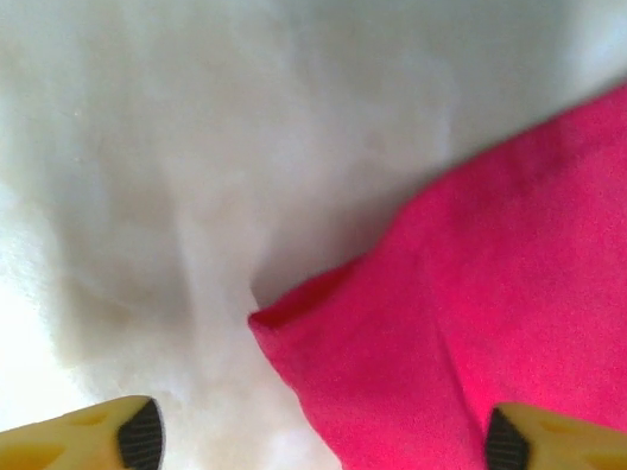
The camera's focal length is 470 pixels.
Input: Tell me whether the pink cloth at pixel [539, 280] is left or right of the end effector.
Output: right
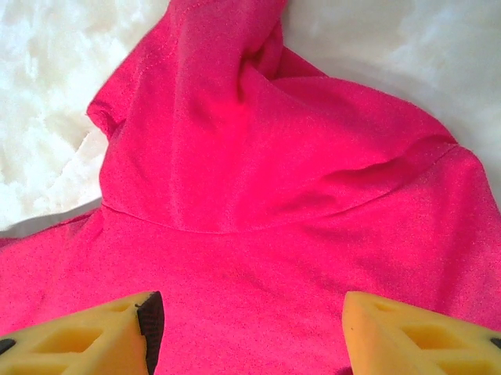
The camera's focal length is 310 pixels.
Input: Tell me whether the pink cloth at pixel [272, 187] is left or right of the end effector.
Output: right
